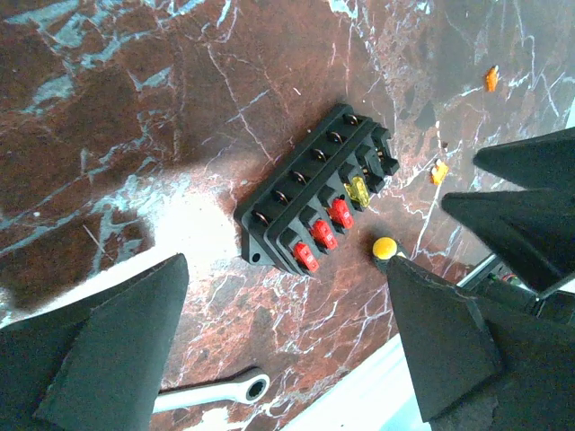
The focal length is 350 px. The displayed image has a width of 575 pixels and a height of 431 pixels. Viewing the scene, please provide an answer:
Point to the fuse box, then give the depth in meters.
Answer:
(319,193), 0.177 meters

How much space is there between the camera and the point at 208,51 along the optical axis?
0.477ft

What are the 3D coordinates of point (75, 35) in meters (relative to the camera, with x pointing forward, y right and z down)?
(0.115, -0.070, -0.060)

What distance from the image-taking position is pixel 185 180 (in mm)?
157

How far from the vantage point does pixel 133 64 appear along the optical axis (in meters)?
0.129

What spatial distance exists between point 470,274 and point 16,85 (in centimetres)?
49.5

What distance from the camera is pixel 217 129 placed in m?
0.159

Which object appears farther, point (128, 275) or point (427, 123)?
point (427, 123)

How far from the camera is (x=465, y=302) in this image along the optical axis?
9.2 centimetres

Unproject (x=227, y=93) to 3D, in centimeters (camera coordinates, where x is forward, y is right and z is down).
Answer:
(15.7, -2.7, -5.5)

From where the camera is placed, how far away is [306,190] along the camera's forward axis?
0.581 feet

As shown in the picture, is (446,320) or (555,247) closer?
(446,320)

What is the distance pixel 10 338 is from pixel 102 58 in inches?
3.86

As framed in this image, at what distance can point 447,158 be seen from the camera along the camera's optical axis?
0.318 meters

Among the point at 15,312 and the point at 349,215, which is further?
the point at 349,215

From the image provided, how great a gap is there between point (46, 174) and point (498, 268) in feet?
1.809

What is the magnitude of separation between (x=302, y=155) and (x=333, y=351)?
0.179 meters

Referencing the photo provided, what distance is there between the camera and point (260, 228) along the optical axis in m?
0.175
